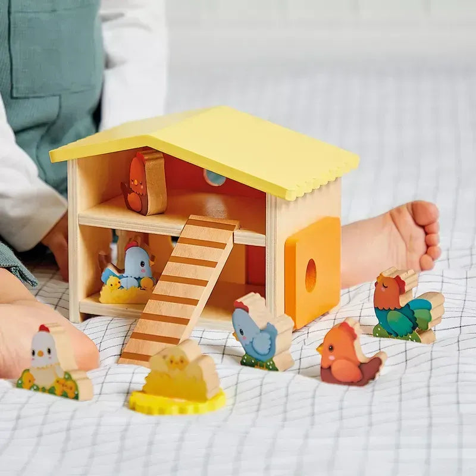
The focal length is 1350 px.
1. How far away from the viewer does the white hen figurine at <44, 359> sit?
97.2 centimeters.
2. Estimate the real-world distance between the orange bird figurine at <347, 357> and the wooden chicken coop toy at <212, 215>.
20.2 centimeters.
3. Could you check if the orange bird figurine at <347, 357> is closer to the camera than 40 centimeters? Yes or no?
No.
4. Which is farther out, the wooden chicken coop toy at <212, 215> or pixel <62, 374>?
The wooden chicken coop toy at <212, 215>.
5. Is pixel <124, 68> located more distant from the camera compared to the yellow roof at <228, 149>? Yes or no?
Yes.
